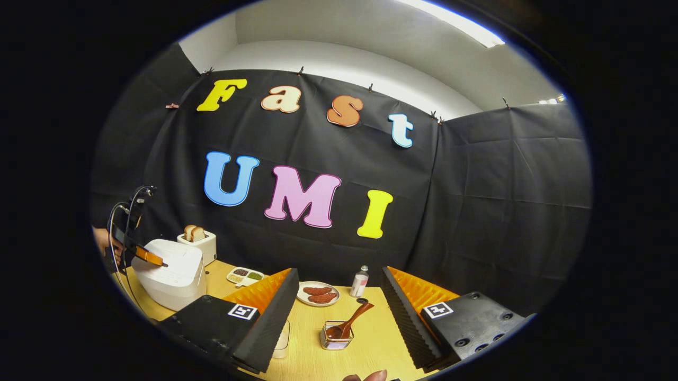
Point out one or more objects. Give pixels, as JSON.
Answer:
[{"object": "worktop", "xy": [371, 338]}, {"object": "wire holder", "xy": [335, 338]}, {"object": "spoon", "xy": [349, 321]}, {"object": "cooker", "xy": [172, 272]}]

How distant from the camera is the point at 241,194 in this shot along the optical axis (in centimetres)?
80.4

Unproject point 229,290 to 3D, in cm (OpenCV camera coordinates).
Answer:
(-44.7, 44.7, 48.5)

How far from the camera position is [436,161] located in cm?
103.7

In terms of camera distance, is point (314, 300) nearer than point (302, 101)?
Yes

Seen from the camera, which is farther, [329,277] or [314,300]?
[329,277]

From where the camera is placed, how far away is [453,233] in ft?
2.501

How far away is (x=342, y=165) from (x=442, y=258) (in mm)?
822

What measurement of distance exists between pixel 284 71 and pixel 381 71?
859 mm

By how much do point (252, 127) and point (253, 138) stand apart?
0.244ft

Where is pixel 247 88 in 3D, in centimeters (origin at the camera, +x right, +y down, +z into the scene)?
(-56.4, -74.8, 74.6)

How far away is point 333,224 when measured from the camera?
0.895 meters

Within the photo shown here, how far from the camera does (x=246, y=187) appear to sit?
2.662 feet

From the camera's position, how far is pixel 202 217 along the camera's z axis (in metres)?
0.718

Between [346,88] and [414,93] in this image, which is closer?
[346,88]

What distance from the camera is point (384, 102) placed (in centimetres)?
101.4

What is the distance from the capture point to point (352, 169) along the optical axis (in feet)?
3.040

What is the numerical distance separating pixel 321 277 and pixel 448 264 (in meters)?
0.716
